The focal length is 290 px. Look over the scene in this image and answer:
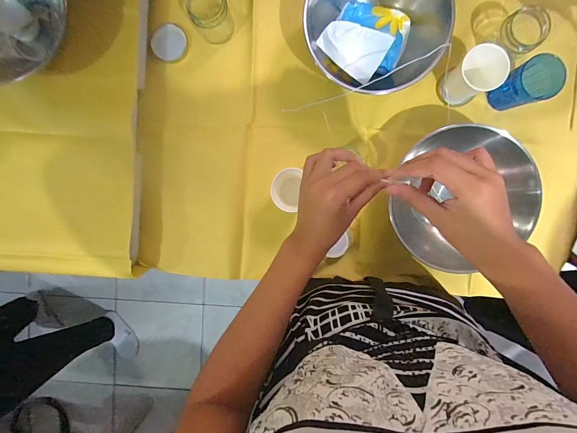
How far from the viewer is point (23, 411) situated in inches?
48.80

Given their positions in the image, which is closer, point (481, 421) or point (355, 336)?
point (481, 421)

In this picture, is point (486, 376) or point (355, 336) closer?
point (486, 376)

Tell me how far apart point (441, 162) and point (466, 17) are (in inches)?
18.82

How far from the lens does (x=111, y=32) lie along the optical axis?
0.544m

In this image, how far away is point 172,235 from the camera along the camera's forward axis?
0.594 metres

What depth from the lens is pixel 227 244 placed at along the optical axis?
1.951 ft

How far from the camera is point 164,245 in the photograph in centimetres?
59.4

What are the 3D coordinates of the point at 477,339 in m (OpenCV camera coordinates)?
(0.216, 0.141, 0.333)

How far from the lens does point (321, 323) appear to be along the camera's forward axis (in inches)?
14.33

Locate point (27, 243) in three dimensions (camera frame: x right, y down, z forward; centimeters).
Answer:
(-50.0, 5.2, 55.9)

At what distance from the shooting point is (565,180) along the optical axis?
0.565 m

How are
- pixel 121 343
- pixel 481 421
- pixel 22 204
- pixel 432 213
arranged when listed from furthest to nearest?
pixel 121 343, pixel 22 204, pixel 432 213, pixel 481 421

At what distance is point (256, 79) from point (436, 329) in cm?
50.9

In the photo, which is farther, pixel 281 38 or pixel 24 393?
pixel 24 393

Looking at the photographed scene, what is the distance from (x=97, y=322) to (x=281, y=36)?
5.054 feet

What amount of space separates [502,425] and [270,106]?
54.4 cm

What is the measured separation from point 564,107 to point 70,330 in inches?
71.08

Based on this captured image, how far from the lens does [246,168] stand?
0.580 meters

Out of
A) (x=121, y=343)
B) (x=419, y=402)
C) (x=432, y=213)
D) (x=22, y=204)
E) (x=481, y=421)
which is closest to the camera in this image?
(x=481, y=421)

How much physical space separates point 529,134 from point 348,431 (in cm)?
65.3

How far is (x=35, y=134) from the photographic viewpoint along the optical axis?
561 millimetres

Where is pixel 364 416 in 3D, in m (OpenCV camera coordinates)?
(0.048, 0.128, 0.186)
